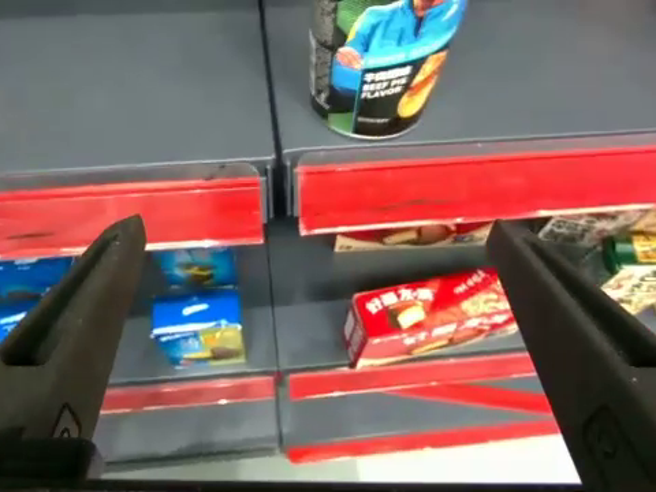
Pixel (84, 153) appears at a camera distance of 23.5 cm.
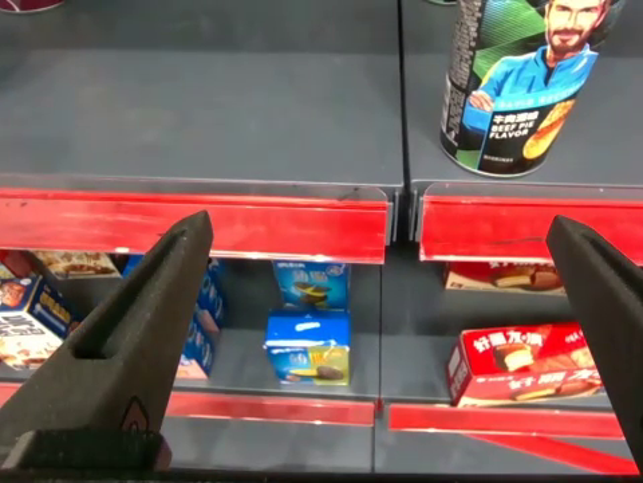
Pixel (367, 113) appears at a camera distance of 30.7 cm.
